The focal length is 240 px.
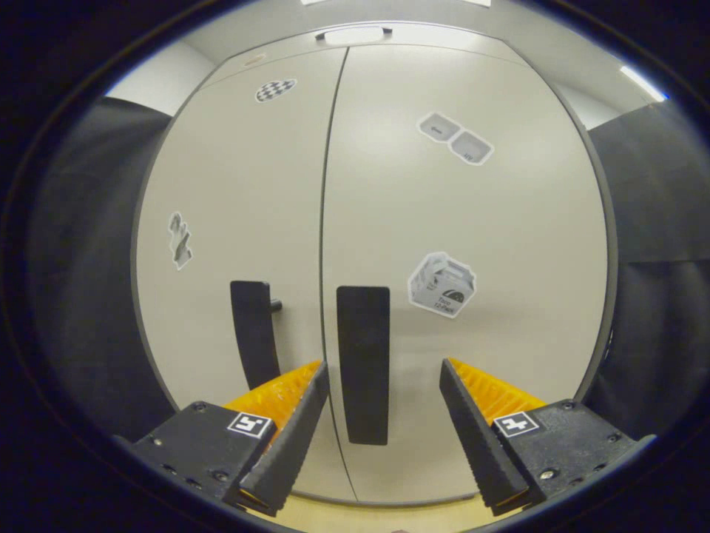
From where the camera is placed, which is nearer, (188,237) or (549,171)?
(549,171)

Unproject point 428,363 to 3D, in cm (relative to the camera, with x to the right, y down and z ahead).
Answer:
(6.0, 8.9, 17.8)

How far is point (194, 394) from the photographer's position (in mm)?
232

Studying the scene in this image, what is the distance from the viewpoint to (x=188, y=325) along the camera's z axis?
21.9 centimetres

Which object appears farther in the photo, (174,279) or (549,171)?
(174,279)

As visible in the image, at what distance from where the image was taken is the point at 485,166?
0.164 metres

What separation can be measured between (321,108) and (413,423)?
35.5cm

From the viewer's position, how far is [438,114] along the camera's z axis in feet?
0.555

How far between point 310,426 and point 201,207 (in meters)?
0.239

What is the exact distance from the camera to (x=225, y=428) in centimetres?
5.9

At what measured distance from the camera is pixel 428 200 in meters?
0.174

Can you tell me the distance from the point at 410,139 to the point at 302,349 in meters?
0.221

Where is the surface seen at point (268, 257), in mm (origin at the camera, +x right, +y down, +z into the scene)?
(-72, -10, 197)

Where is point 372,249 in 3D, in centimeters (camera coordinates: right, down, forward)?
(1.3, -1.5, 18.1)

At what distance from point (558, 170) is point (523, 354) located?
0.200 meters

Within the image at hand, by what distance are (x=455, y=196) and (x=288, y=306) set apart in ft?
0.549

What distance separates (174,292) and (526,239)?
352 mm

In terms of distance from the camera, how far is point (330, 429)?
0.647 ft

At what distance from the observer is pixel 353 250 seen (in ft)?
0.602

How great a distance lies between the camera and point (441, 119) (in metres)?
0.168
